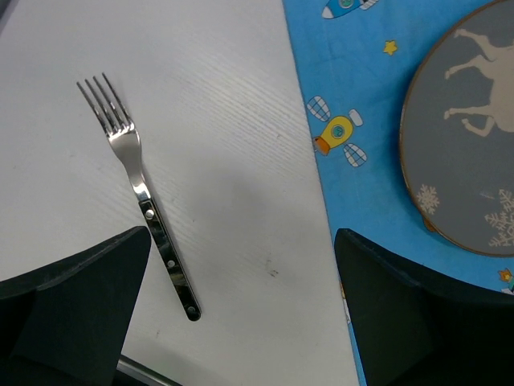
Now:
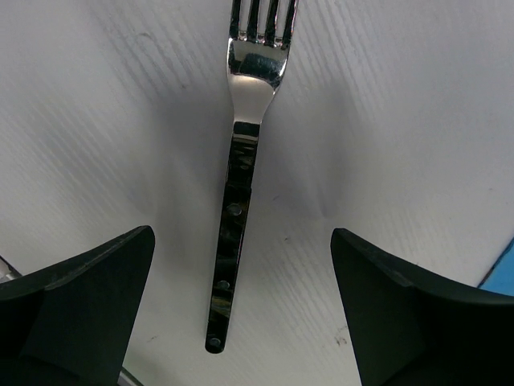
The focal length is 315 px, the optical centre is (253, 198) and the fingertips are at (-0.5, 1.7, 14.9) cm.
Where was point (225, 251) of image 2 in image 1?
[159, 241]
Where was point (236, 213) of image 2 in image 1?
[151, 215]
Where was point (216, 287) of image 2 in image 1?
[168, 267]
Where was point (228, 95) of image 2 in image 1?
[122, 170]
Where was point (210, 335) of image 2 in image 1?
[185, 306]
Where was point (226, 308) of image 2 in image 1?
[183, 279]
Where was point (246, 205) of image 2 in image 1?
[155, 208]
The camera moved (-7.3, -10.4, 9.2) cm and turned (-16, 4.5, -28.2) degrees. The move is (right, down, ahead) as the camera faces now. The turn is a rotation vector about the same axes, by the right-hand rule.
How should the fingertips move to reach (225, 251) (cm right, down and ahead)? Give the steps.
Match in image 1: (159, 241)
Lens distortion: small
Without the rotation = (159, 241) rotated by (16, -4.5, 28.2) degrees = (142, 97)
Parallax in y = 97 − 251 = -154 px
Pixels from centre = 97 − 198 = -101 px
Depth = (focal length × move down − pixels from centre × move ahead) / parallax = (315 × (-10.4) − (-101) × 9.2) / (-154) = (-3276 − (-929.2)) / (-154) = -2346.8 / (-154) = 15.2 cm
Right of the camera = (x − centre x) × depth / focal length = (225 − 253) × 15.2 / 315 = -1.4 cm
Down from the camera = (y − centre y) × depth / focal length = (251 − 198) × 15.2 / 315 = 2.6 cm
From the fingertips = (right, down, depth) − fingertips = (-1.4, 2.6, 15.2) − (-0.5, 1.7, 14.9) = (-0.9, 0.9, 0.3) cm
Would closing now pinch that exact spot? yes
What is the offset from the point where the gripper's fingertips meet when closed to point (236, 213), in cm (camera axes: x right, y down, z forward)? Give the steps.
Match in image 1: (151, 215)
Lens distortion: small
Without the rotation = (151, 215) rotated by (16, -4.5, 28.2) degrees = (145, 67)
Parallax in y = 67 − 213 = -146 px
Pixels from centre = 67 − 198 = -131 px
Depth = (focal length × move down − pixels from centre × move ahead) / parallax = (315 × (-10.4) − (-131) × 9.2) / (-146) = (-3276 − (-1205.2)) / (-146) = -2070.8 / (-146) = 14.2 cm
Right of the camera = (x − centre x) × depth / focal length = (236 − 253) × 14.2 / 315 = -0.8 cm
Down from the camera = (y − centre y) × depth / focal length = (213 − 198) × 14.2 / 315 = 0.7 cm
From the fingertips = (right, down, depth) − fingertips = (-0.8, 0.7, 14.2) − (-0.5, 1.7, 14.9) = (-0.3, -1.0, -0.7) cm
Would closing now pinch that exact spot? maybe
